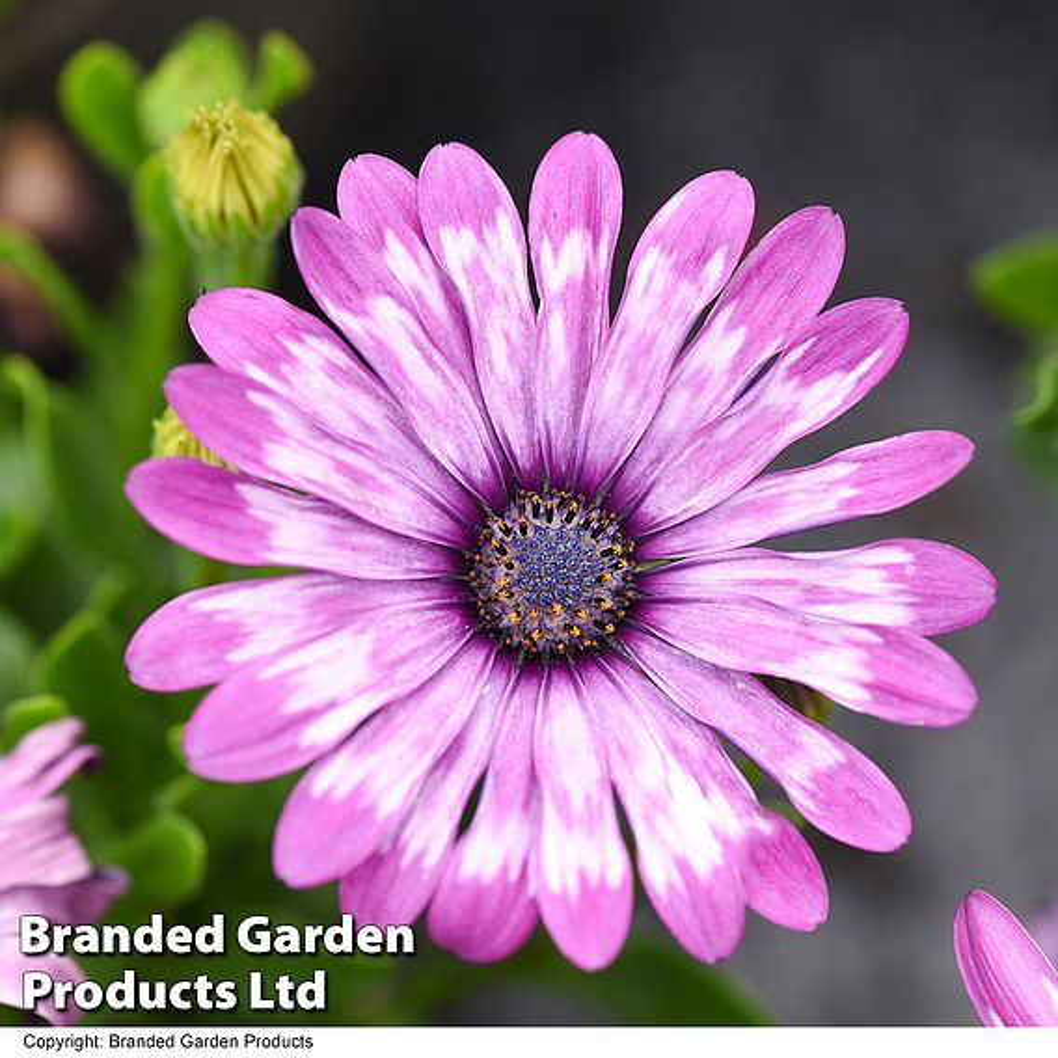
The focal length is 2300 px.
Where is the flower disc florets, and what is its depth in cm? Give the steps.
Location: (552, 574)
Edges: (511, 500), (595, 647)
Size in pixels = √((595 - 511)² + (647 - 500)²) = 169 px
Physical size ≈ 1.3 cm
Depth = focal length · physical size / size in pixels = 2300 · 1.3 / 169 = 17.7 cm
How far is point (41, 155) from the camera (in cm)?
28.2
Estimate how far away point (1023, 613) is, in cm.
29.7
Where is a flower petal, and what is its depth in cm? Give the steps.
Location: (570, 282)
Edges: (556, 479), (582, 133)
Size in pixels = √((582 - 556)² + (479 - 133)²) = 347 px
Physical size ≈ 2.6 cm
Depth = focal length · physical size / size in pixels = 2300 · 2.6 / 347 = 17.2 cm
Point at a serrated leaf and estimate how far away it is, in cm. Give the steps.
Location: (105, 105)
Edges: (88, 45), (123, 176)
Size in pixels = √((123 - 88)² + (176 - 45)²) = 136 px
Physical size ≈ 1.3 cm
Depth = focal length · physical size / size in pixels = 2300 · 1.3 / 136 = 22.0 cm
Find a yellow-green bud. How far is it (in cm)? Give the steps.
Location: (233, 176)
Edges: (215, 107), (252, 241)
Size in pixels = √((252 - 215)² + (241 - 107)²) = 139 px
Physical size ≈ 1.1 cm
Depth = focal length · physical size / size in pixels = 2300 · 1.1 / 139 = 18.2 cm
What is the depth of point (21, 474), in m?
0.247
